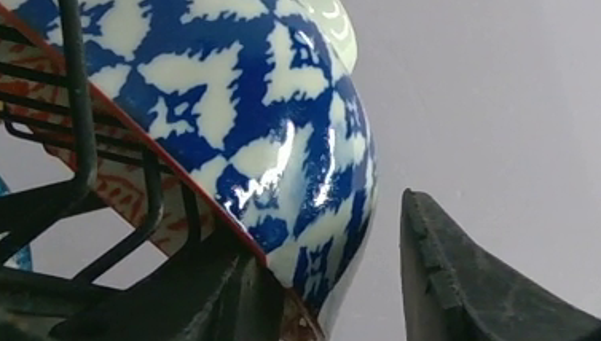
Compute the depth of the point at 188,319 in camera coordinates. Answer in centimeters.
The camera is 8.0 centimeters from the point at 188,319.

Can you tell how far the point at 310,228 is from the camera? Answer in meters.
Its depth is about 0.112 meters.

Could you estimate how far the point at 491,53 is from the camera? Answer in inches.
Close to 24.4 inches.

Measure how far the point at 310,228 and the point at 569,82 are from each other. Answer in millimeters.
Roughly 567 millimeters.

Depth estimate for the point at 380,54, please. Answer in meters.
Depth: 0.624 meters.

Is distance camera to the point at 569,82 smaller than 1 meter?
yes

